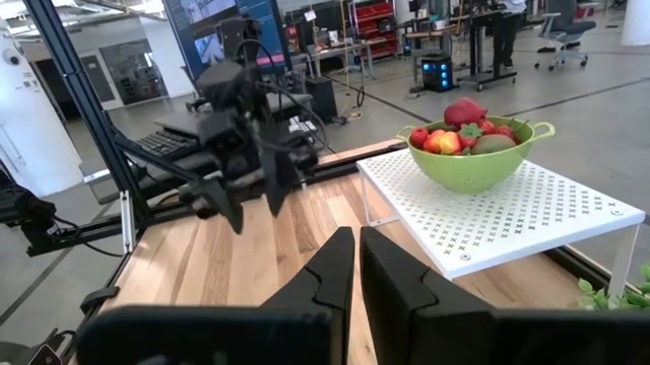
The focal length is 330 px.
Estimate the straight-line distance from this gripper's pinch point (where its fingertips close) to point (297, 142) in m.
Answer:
0.313

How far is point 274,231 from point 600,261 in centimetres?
54.9

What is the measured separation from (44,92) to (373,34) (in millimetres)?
4230

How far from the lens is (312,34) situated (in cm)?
464.4

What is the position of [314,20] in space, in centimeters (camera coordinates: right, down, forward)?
(-19.6, -229.0, 461.2)

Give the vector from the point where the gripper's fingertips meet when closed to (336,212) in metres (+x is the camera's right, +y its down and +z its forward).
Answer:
(0.008, 0.042, 0.619)

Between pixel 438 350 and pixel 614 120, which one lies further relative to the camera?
pixel 614 120

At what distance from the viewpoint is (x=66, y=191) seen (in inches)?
139.31

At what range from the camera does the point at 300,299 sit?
61mm

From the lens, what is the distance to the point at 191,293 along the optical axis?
1.872 ft

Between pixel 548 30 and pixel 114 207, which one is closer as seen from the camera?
pixel 114 207

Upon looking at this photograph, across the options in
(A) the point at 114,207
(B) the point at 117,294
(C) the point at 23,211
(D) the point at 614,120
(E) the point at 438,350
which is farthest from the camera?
(D) the point at 614,120

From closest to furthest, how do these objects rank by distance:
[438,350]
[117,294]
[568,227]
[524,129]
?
1. [438,350]
2. [568,227]
3. [524,129]
4. [117,294]

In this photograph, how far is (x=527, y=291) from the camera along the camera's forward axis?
44.6cm

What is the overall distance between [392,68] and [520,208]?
5761mm

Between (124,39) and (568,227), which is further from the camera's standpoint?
(124,39)

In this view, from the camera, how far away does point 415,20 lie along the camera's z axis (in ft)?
15.359

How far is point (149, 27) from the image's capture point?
4.335 metres

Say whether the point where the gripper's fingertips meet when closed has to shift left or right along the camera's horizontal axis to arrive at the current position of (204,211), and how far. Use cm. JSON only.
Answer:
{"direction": "left", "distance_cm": 17.4}

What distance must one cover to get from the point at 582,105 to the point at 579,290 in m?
3.584

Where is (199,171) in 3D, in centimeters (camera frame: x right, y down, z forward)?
(-40.8, -4.0, 104.9)

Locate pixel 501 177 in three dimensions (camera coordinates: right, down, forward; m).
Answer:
(0.206, -0.008, 0.394)

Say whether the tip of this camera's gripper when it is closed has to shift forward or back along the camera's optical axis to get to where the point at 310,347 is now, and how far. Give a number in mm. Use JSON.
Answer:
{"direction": "back", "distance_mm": 72}

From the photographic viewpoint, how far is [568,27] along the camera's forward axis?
4.251 m

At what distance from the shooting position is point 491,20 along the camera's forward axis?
417.8 centimetres

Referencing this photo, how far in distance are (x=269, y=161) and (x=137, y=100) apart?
5.137 meters

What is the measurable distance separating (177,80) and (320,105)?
6.981ft
